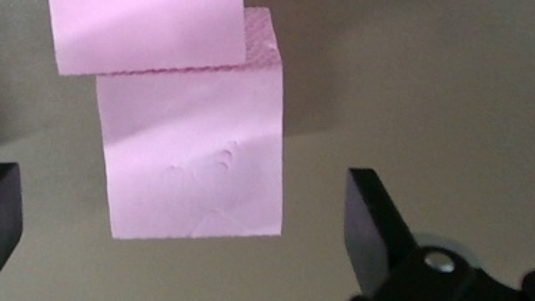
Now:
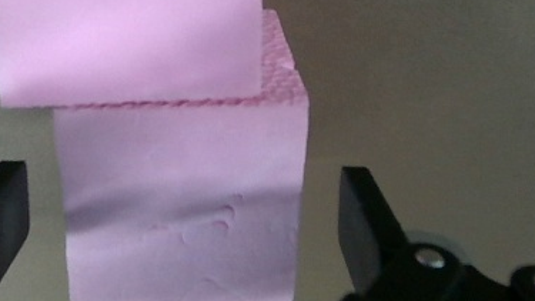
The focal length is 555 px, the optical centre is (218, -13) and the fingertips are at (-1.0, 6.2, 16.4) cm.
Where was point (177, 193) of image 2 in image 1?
[187, 140]
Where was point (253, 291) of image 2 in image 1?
[249, 221]
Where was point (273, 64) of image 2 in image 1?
[260, 45]
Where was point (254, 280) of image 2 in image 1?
[250, 212]
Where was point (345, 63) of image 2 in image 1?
[328, 49]
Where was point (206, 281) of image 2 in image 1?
[213, 212]
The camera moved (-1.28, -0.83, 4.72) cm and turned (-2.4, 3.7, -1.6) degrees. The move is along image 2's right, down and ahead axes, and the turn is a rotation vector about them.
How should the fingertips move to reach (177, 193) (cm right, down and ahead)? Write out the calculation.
In image 1: (187, 140)
Lens distortion: small
Without the rotation = (187, 140) rotated by (2.4, -3.7, 1.6) degrees = (147, 115)
Shift in y = 115 - 193 = -78 px
Pixels from centre = 115 - (-13) = 128 px
Depth = (focal length · move down - pixels from centre · move ahead) / shift = (555 · (-0.83) - 128 · 4.72) / (-78) = (-460.65 - 604.16) / (-78) = -1064.81 / (-78) = 13.7 cm
Right of the camera = (x - centre x) · depth / focal length = (177 - 218) · 13.7 / 555 = -1.0 cm
Down from the camera = (y - centre y) · depth / focal length = (193 - (-13)) · 13.7 / 555 = 5.1 cm
Offset = (right, down, depth) - fingertips = (-1.0, 5.1, 13.7) - (-1.0, 6.2, 16.4) = (0.0, -1.1, -2.7) cm
Would the fingertips close on that exact spot? maybe
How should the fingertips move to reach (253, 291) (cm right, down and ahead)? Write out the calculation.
In image 1: (249, 221)
Lens distortion: small
Without the rotation = (249, 221) rotated by (2.4, -3.7, 1.6) degrees = (207, 194)
Shift in y = 194 - 291 = -97 px
Pixels from centre = 194 - (-13) = 207 px
Depth = (focal length · move down - pixels from centre · move ahead) / shift = (555 · (-0.83) - 207 · 4.72) / (-97) = (-460.65 - 977.04) / (-97) = -1437.69 / (-97) = 14.8 cm
Right of the camera = (x - centre x) · depth / focal length = (253 - 218) · 14.8 / 555 = 0.9 cm
Down from the camera = (y - centre y) · depth / focal length = (291 - (-13)) · 14.8 / 555 = 8.1 cm
Offset = (right, down, depth) - fingertips = (0.9, 8.1, 14.8) - (-1.0, 6.2, 16.4) = (1.9, 1.9, -1.6) cm
Would the fingertips close on that exact spot? no
